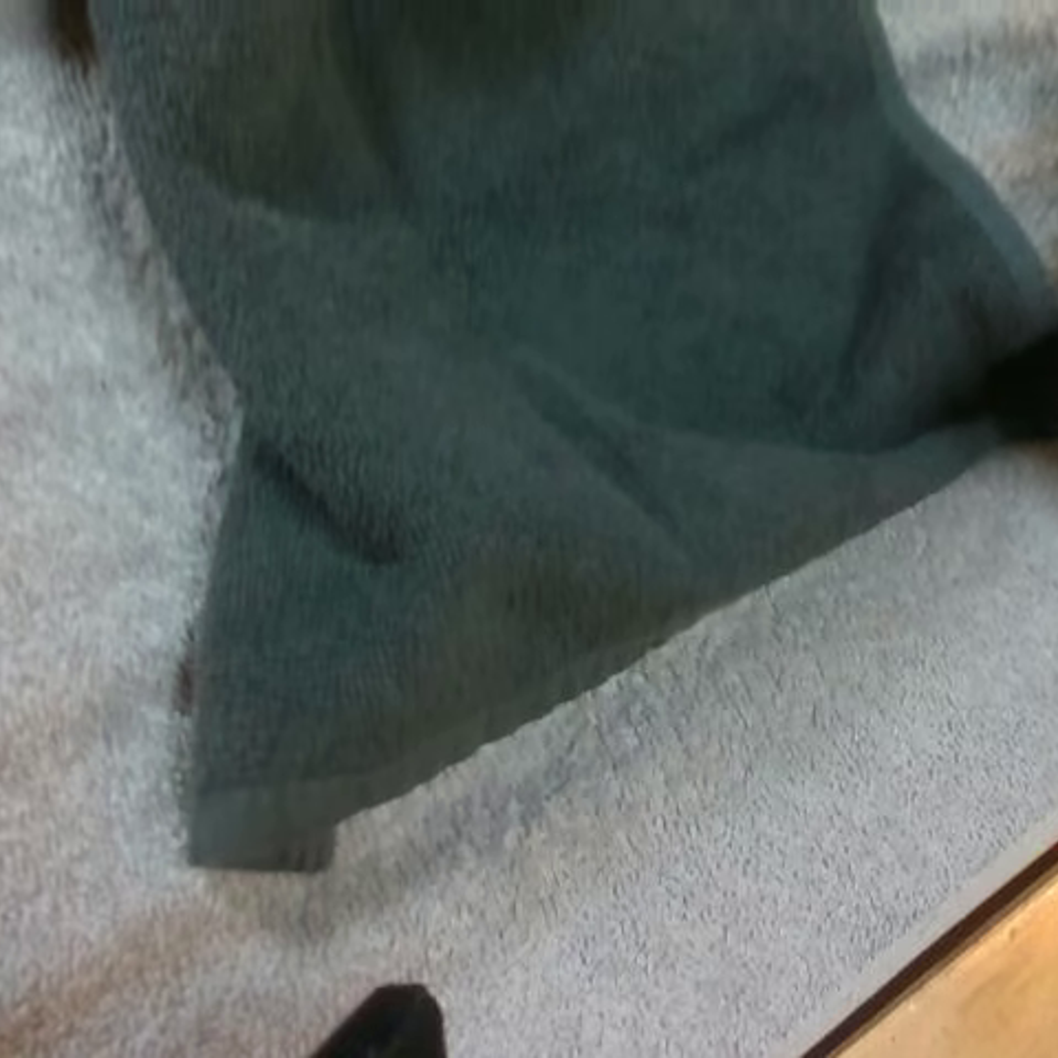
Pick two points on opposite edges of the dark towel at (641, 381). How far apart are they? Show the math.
True size ≈ 20.6 cm
Edge pixels: (246, 428), (1034, 336)
Size in the image = √((1034 - 246)² + (428 - 336)²) = 793 px
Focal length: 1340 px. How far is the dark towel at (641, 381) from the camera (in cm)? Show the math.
Depth = focal length · true size / size in the image = 1340 · 20.6 / 793 = 34.8 cm
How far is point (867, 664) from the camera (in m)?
0.354
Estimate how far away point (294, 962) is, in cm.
28.7
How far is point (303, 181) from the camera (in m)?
0.302
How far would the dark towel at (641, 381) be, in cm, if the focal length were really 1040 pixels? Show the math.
Depth = focal length · true size / size in the image = 1040 · 20.6 / 793 = 27.0 cm
